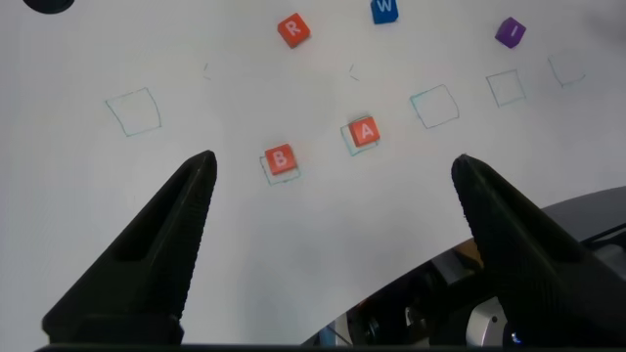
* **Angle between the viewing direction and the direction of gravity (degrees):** 11 deg
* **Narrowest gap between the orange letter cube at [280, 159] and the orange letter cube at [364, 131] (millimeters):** 78 mm
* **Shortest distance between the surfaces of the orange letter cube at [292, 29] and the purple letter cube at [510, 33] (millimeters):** 273 mm
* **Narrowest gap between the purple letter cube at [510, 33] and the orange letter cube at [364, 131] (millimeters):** 231 mm
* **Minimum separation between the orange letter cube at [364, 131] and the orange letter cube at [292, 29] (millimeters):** 119 mm
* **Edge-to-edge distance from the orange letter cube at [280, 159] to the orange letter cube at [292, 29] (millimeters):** 125 mm
